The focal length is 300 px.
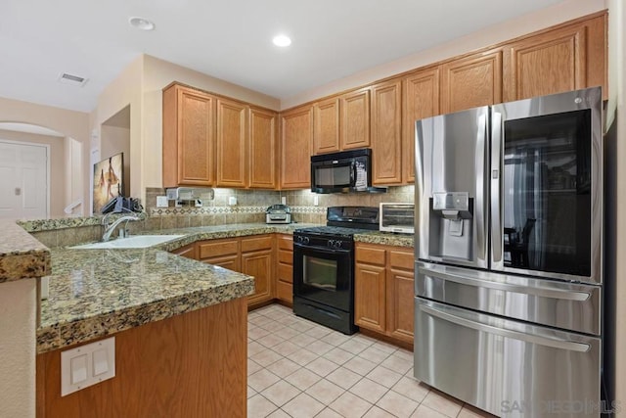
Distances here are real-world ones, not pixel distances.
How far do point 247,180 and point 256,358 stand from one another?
198cm

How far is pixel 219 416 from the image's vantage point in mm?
940

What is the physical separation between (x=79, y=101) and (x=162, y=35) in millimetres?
2811

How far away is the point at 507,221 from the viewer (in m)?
1.66

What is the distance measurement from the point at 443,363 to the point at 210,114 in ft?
9.97

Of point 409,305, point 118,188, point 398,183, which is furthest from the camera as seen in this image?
point 118,188

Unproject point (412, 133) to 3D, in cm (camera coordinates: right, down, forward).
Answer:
(91, -69, 272)

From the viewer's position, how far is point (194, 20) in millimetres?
2369

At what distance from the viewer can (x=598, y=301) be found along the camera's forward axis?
142 cm

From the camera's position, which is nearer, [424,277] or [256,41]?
[424,277]

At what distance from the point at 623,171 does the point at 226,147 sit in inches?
123

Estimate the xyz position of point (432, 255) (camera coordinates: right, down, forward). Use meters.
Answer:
(0.79, 0.31, 1.95)

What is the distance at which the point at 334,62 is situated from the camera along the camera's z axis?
310cm

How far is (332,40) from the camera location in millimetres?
2682

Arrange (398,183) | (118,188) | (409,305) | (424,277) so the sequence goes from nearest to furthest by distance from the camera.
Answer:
(424,277), (409,305), (398,183), (118,188)

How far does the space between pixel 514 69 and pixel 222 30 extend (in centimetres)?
234

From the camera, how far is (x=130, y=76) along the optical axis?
3.16 m

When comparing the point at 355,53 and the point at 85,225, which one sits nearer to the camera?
the point at 85,225

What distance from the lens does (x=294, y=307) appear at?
3.23 metres

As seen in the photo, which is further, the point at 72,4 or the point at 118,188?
the point at 118,188

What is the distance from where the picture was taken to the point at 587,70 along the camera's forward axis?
1.93 metres

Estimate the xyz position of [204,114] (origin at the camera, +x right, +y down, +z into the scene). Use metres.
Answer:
(-1.13, -0.99, 3.11)

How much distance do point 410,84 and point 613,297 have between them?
2.13m
